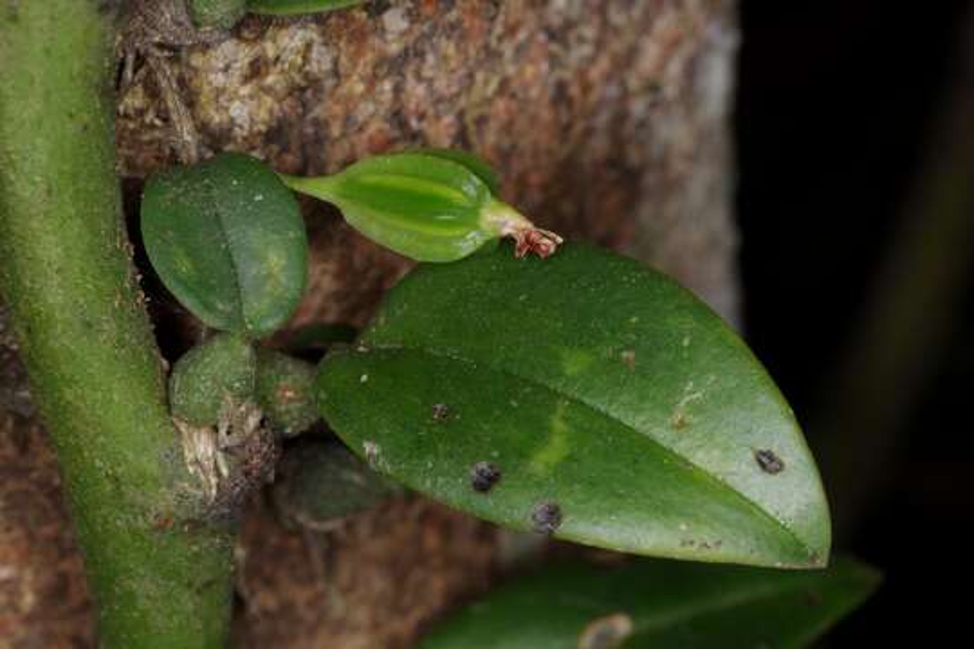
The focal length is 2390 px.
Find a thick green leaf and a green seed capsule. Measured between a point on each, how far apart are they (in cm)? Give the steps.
Thick green leaf: pixel (581, 408), depth ≈ 14.6 cm
Green seed capsule: pixel (424, 204), depth ≈ 15.2 cm
Gap across the image ≈ 1.6 cm
Depth gap = 15.2 - 14.6 = 0.6 cm
Distance = √(gap across the image² + depth gap²) = √(1.6² + 0.6²) = 1.7 cm
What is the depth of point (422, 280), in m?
0.15
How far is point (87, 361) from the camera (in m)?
0.15
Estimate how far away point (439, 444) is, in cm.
14.6
